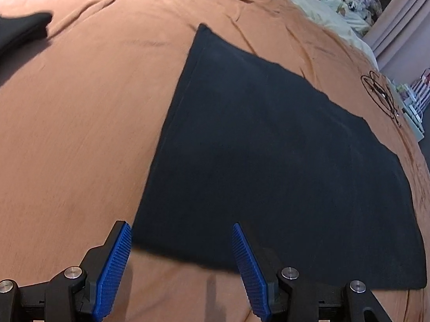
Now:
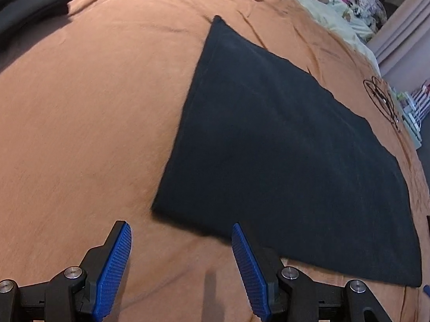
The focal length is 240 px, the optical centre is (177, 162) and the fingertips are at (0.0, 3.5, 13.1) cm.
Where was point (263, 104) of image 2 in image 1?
[249, 116]
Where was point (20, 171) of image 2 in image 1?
[6, 203]
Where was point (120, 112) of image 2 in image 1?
[97, 139]
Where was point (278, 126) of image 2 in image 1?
[265, 139]
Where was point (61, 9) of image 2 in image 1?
[40, 33]
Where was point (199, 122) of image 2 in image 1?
[179, 145]
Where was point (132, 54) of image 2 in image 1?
[111, 75]
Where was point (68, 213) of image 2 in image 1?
[51, 243]
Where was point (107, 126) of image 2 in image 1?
[85, 156]
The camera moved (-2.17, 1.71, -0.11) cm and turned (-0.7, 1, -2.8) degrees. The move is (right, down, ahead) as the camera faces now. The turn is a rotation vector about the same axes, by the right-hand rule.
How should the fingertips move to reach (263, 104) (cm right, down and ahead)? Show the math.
Same point in image 1: (249, 116)
Lens distortion: too large to triangulate
Estimated depth ~ 26.7 cm
Right of the camera ~ 10.3 cm
Down from the camera ~ -7.0 cm
From the fingertips = (right, down, depth) - fingertips = (10.3, -7.0, 26.7) - (0.0, 3.5, 13.1) = (10.3, -10.5, 13.6) cm
Between the fingers? no
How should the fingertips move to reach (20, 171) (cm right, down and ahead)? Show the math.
Same point in image 1: (6, 203)
Lens distortion: too large to triangulate
Estimated depth ~ 13.8 cm
Right of the camera ~ -10.6 cm
Down from the camera ~ 0.6 cm
From the fingertips = (right, down, depth) - fingertips = (-10.6, 0.6, 13.8) - (0.0, 3.5, 13.1) = (-10.6, -2.9, 0.7) cm
Between the fingers? no
